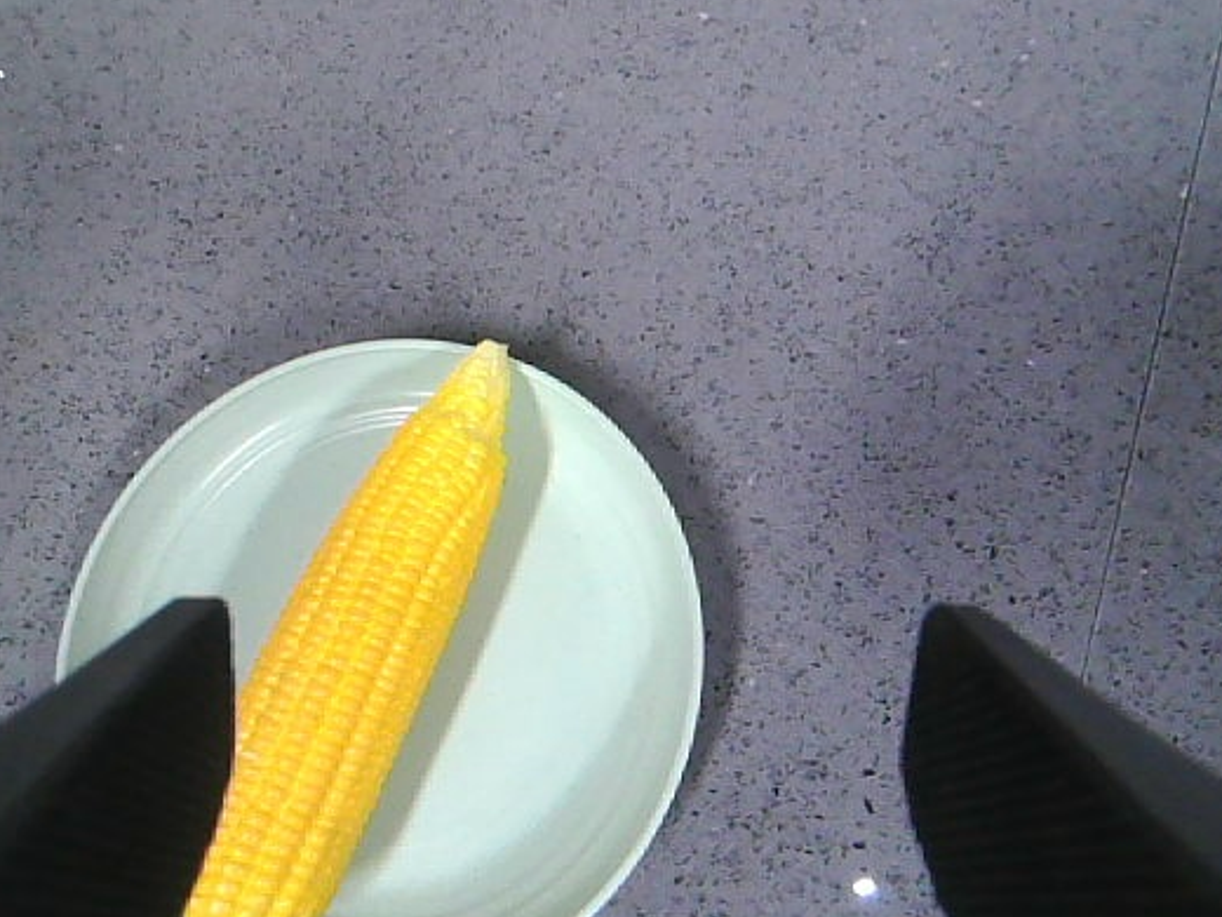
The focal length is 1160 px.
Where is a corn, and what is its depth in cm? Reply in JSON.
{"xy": [332, 692], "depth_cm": 31.8}
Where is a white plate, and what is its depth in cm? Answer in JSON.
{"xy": [529, 786], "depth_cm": 34.4}
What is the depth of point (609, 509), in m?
0.367
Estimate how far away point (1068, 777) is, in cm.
8.7
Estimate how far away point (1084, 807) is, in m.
0.085
